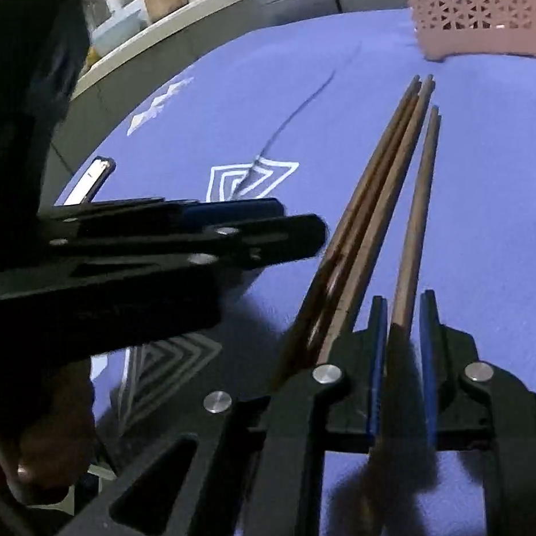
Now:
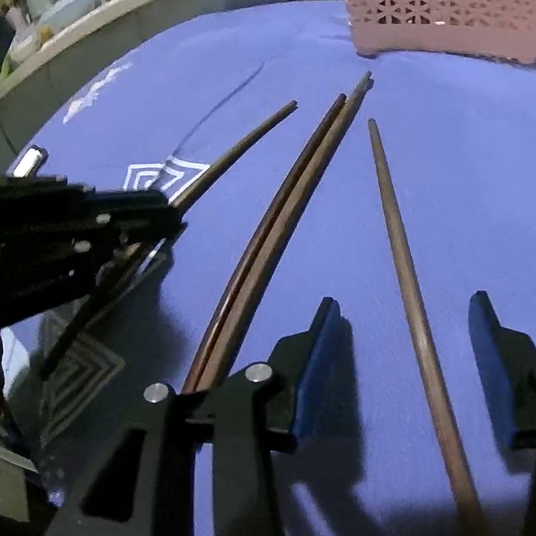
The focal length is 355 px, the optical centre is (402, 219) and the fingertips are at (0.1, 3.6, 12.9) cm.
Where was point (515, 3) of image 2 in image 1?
out of view
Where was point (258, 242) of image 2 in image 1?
[351, 235]
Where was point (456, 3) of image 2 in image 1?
[514, 8]
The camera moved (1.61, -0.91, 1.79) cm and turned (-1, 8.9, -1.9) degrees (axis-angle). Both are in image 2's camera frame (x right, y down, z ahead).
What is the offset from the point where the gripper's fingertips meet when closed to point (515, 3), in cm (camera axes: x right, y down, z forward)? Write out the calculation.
In image 1: out of view, so can't triangulate
Estimated depth ~ 21.6 cm
Right of the camera ~ 8.3 cm
Down from the camera ~ -15.9 cm
From the fingertips = (right, down, depth) - fingertips = (8.3, -15.9, 21.6) - (0.1, 3.6, 12.9) = (8.2, -19.5, 8.7) cm
Between the fingers? no
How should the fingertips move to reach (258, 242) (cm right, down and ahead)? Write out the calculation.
In image 1: (351, 235)
Lens distortion: too large to triangulate
Estimated depth ~ 14.9 cm
Right of the camera ~ -6.4 cm
Down from the camera ~ 1.0 cm
From the fingertips = (right, down, depth) - fingertips = (-6.4, 1.0, 14.9) - (0.1, 3.6, 12.9) = (-6.5, -2.6, 2.0) cm
Between the fingers? no
